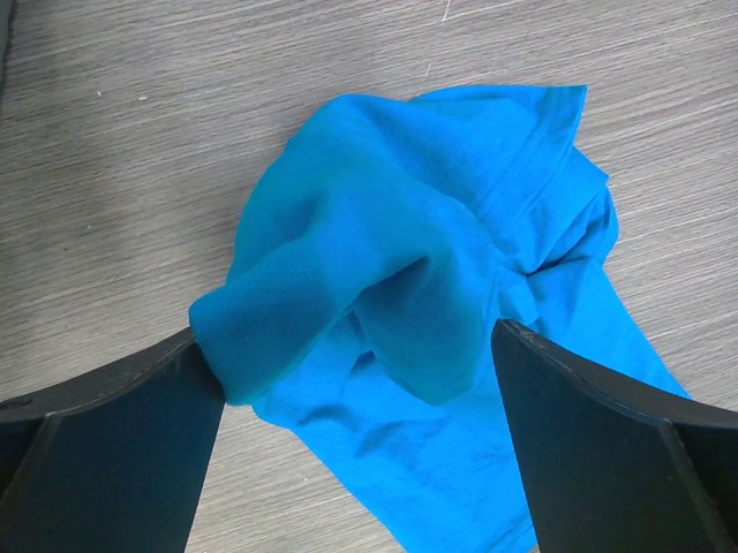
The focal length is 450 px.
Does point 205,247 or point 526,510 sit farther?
point 526,510

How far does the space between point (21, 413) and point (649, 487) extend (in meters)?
0.10

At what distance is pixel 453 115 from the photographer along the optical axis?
233 millimetres

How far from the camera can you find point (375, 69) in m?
0.25

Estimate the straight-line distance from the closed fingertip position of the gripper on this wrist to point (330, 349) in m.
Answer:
0.08

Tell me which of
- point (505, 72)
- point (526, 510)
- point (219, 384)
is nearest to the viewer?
point (219, 384)

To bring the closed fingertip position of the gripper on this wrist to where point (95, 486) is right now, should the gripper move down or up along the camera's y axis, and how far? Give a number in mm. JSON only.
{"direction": "down", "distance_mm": 17}

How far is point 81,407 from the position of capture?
73 mm

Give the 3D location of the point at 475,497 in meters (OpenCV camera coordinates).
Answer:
(0.067, 0.142, 0.287)

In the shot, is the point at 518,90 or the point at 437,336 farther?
the point at 518,90

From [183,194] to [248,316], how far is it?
157 millimetres

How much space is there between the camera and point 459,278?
0.526 feet

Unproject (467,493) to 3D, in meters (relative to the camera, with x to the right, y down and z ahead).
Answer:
(0.062, 0.139, 0.286)

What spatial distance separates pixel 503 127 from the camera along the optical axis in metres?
0.23

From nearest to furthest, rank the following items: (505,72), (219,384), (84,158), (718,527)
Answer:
(718,527) < (219,384) < (84,158) < (505,72)

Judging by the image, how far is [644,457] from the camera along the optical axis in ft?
0.23

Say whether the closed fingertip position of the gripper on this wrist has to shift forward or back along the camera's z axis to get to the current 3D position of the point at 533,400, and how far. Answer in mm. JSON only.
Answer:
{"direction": "back", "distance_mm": 36}

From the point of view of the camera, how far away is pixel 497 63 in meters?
0.26

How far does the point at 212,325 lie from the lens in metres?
0.12

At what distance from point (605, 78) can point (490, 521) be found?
28.7 centimetres

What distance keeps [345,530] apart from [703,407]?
10.21 inches

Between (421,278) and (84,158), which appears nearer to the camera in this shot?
(421,278)

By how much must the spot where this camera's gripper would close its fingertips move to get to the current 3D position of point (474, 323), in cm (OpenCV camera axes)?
(4.1, 0.0, 1.8)

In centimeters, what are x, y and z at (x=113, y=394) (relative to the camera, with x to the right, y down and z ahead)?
(-4.7, 2.2, 8.2)

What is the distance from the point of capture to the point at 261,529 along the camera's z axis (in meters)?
0.28

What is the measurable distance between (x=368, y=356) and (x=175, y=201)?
13.6 cm

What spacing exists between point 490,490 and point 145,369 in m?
0.26
